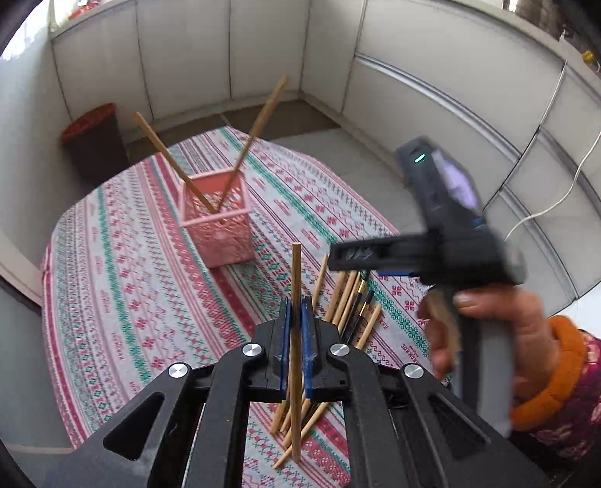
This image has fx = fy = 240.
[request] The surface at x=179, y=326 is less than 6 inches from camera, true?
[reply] No
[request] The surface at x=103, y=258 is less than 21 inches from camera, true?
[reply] Yes
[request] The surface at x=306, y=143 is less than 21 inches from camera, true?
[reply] No
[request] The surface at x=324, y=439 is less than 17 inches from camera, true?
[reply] Yes
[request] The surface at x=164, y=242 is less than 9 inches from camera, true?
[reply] No
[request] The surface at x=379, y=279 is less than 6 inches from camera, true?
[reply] No
